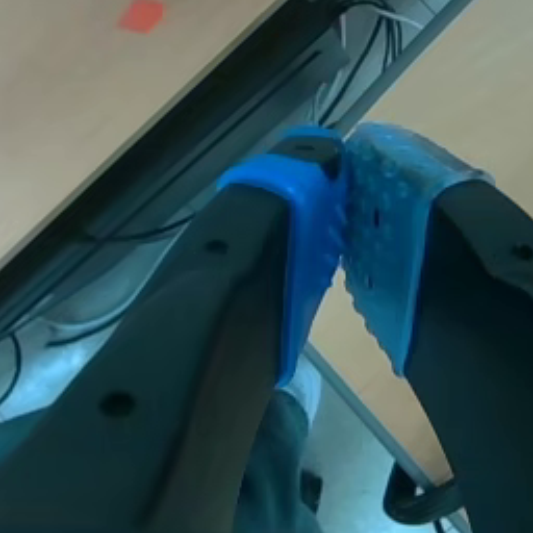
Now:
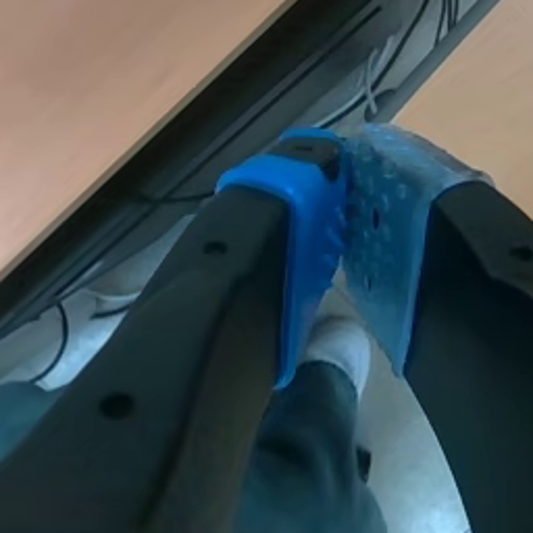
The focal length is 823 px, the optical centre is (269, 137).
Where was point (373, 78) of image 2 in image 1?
[322, 112]
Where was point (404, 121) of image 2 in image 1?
hidden
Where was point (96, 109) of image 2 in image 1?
[35, 158]
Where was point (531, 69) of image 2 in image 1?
[443, 125]
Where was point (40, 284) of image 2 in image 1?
out of view
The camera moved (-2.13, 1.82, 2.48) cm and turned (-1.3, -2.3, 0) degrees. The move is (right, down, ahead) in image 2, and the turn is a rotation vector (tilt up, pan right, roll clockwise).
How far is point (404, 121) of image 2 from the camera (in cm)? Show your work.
Match in image 1: hidden, so can't triangulate
Depth ≈ 42.7 cm
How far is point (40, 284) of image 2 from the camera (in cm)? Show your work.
Match in image 1: out of view, so can't triangulate
Depth ≈ 68.5 cm
